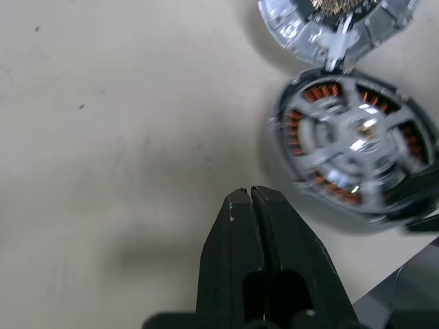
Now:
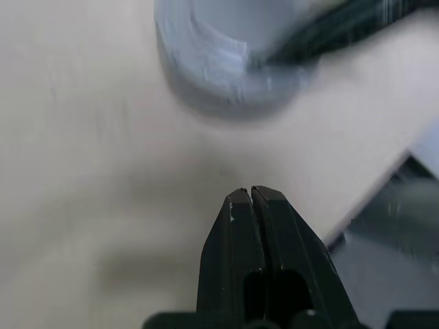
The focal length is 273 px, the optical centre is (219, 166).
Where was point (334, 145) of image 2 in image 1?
hidden
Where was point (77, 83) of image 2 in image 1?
[105, 94]
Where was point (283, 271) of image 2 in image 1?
on the gripper
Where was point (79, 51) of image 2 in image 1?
[115, 61]
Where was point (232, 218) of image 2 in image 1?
on the gripper
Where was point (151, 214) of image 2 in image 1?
[145, 235]
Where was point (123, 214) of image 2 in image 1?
[119, 230]
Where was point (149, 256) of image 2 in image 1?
[133, 275]
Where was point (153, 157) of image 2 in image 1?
[159, 180]
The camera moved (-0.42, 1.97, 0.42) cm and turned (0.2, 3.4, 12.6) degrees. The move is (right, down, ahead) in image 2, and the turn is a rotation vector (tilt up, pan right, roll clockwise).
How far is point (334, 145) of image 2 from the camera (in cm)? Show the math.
In image 1: hidden, so can't triangulate
Depth ≈ 16.0 cm
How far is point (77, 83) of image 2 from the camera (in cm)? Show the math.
In image 1: (105, 94)
Lens distortion: small
With the camera's turn undone = (105, 94) rotated by (-0.2, -3.4, -12.6) degrees = (72, 122)
Disparity in y = 122 - 83 = 39 px
Pixels from centre = 122 - 166 = -44 px
Depth = (focal length * move down - pixels from centre * move ahead) / disparity = (273 * 1.97 - (-44) * 0.42) / 39 = (537.81 - (-18.48)) / 39 = 556.29 / 39 = 14.3 cm
